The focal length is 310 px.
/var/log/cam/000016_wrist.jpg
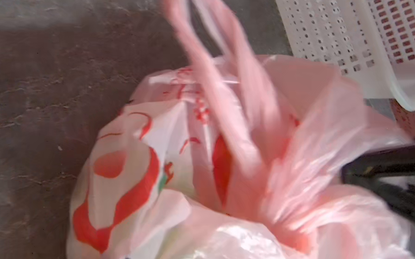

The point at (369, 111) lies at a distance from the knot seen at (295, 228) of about 77 mm.
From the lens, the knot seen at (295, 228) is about 158 mm away.
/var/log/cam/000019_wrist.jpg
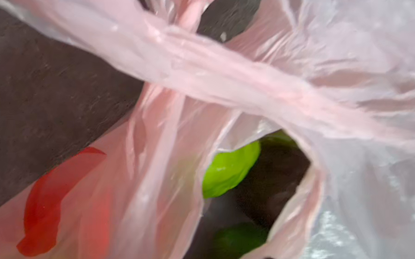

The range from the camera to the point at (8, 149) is 206 mm.
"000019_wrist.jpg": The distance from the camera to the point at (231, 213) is 266 mm.
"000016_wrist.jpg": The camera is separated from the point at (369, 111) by 195 mm.
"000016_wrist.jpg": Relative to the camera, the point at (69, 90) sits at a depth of 225 mm.
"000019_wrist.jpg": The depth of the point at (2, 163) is 203 mm.
